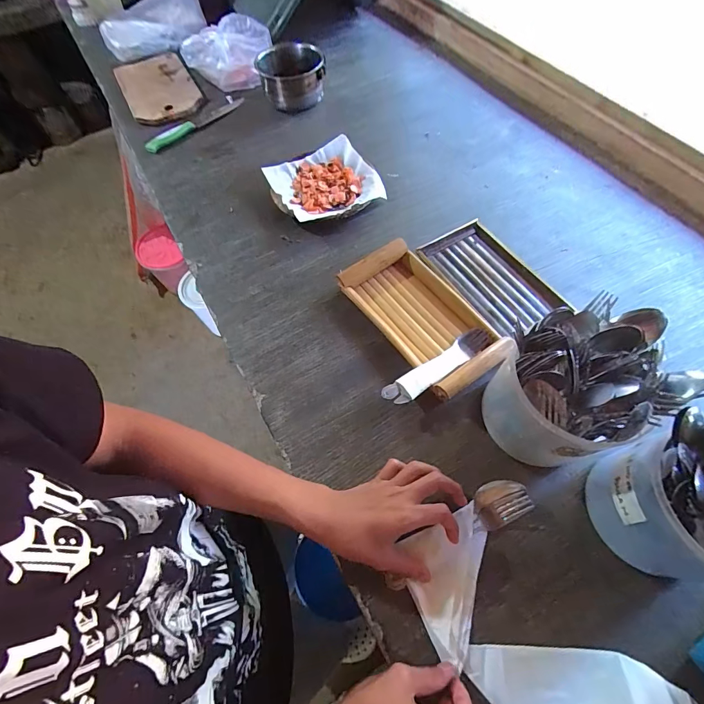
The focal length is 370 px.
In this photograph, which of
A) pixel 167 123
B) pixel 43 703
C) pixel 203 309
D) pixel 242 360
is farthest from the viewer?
pixel 203 309

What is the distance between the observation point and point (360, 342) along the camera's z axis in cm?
55.3

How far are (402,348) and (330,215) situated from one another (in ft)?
0.956

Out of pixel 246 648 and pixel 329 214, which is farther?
pixel 329 214

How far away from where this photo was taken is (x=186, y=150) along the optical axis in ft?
2.509

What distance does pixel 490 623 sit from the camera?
38.8 cm

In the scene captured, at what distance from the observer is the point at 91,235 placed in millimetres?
2023

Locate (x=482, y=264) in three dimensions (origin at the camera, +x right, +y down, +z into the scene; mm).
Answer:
(215, -144, 611)

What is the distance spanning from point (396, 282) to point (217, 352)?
49.40 inches

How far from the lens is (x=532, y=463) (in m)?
0.452

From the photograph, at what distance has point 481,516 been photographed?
43.4cm

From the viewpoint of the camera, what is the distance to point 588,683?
363 millimetres

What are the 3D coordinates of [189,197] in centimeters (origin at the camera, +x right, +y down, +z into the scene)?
(-31.0, -29.5, 71.0)

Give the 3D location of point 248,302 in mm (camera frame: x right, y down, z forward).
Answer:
(-166, -79, 597)

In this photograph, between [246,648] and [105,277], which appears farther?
[105,277]

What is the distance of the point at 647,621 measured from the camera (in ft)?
1.264

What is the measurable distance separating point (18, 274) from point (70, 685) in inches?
98.41

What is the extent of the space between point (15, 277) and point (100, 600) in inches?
97.79

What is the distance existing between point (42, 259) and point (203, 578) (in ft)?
7.713

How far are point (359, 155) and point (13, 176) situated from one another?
2.386m

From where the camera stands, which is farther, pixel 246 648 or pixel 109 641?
pixel 246 648

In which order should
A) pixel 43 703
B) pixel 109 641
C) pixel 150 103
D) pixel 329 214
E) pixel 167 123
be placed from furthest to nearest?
pixel 150 103, pixel 167 123, pixel 329 214, pixel 109 641, pixel 43 703

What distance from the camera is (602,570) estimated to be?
1.336 feet
